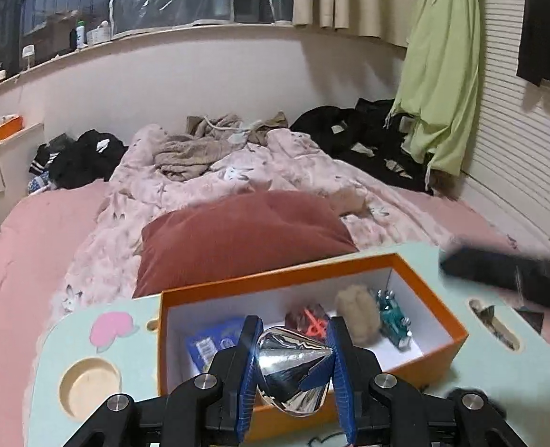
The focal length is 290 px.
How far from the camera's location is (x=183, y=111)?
1223mm

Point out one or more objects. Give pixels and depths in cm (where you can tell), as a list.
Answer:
- blurred black bar (545, 285)
- rust-red pillow (246, 233): 39.1 cm
- orange box (455, 337)
- mint green lap tray (545, 375)
- blue packet (211, 347)

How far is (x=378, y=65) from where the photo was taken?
1255 millimetres

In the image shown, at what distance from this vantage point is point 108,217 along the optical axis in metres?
0.722

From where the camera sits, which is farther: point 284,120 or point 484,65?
point 284,120

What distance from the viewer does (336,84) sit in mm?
1287

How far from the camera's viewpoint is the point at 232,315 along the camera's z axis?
267 mm

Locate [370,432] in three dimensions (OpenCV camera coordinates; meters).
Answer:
(0.025, 0.055, 0.059)

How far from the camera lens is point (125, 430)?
53mm

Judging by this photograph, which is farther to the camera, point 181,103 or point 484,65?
point 181,103

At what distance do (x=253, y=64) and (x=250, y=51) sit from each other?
0.069 metres

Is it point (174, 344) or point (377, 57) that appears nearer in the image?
point (174, 344)

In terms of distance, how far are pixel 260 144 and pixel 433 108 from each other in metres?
0.696

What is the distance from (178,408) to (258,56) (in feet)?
4.489

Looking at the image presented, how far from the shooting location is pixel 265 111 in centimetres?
129.8

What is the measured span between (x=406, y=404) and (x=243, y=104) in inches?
53.38

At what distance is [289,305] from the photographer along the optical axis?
281 millimetres

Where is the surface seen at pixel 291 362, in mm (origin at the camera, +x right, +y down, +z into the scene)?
(6, 50, 96)
